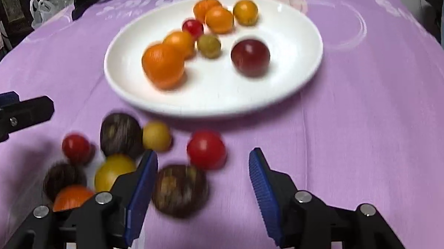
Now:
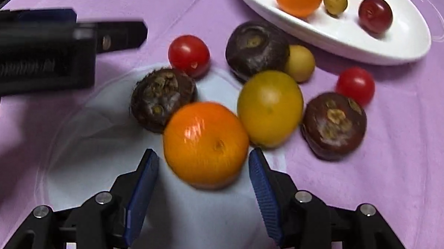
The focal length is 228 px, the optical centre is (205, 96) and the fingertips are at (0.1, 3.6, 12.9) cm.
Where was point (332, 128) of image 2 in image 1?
[165, 197]
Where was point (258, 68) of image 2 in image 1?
[111, 153]
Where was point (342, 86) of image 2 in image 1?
[188, 153]
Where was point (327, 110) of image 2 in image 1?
[161, 183]
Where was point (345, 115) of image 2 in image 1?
[176, 185]
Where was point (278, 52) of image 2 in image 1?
[124, 138]
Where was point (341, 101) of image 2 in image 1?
[178, 171]
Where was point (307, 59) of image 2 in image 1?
[157, 134]
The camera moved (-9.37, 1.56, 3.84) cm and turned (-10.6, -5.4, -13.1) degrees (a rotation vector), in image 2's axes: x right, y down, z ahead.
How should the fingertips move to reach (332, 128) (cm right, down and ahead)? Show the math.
Match in image 1: (165, 197)
Lens distortion: too large to triangulate
Depth by eye ~ 11.0 cm
Right of the camera ~ 7.0 cm
Down from the camera ~ 1.7 cm
Offset = (right, down, depth) - fingertips = (7.0, 1.7, 11.0) - (0.1, 3.6, 12.9) = (6.9, -1.9, -1.9) cm
Between the fingers? no
